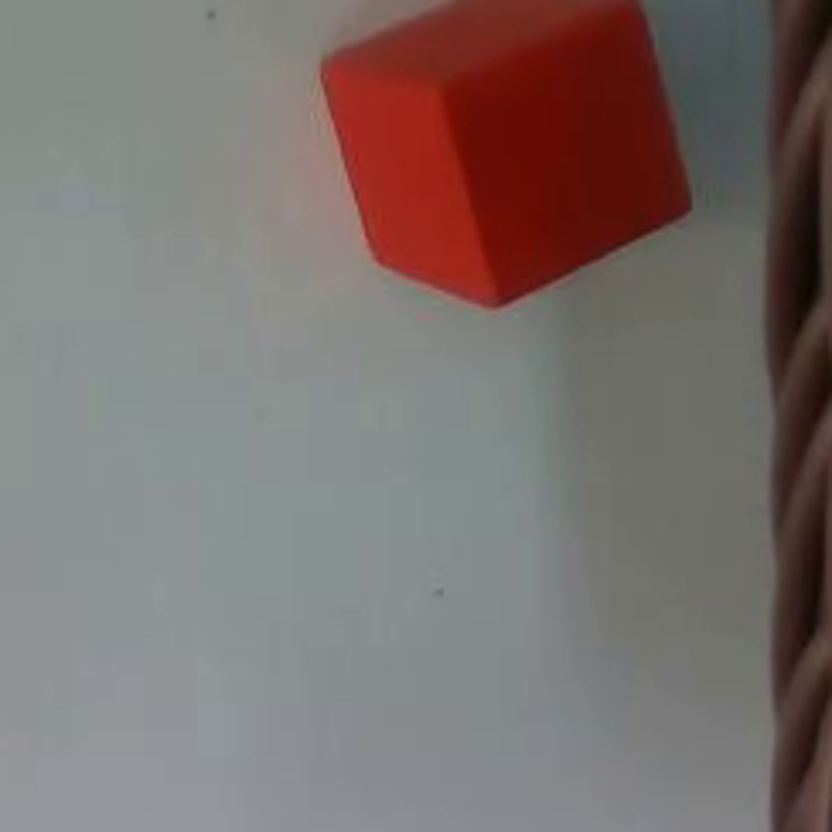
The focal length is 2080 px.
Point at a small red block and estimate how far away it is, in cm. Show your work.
Pixel: (506, 131)
Opposite edges: (355, 186), (666, 96)
Size in the image = √((666 − 355)² + (186 − 96)²) = 324 px
True size ≈ 3.9 cm
Depth = focal length × true size ÷ size in the image = 2080 × 3.9 ÷ 324 = 25.0 cm
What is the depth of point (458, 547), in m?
0.276
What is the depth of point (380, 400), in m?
0.268
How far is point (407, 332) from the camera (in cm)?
26.8
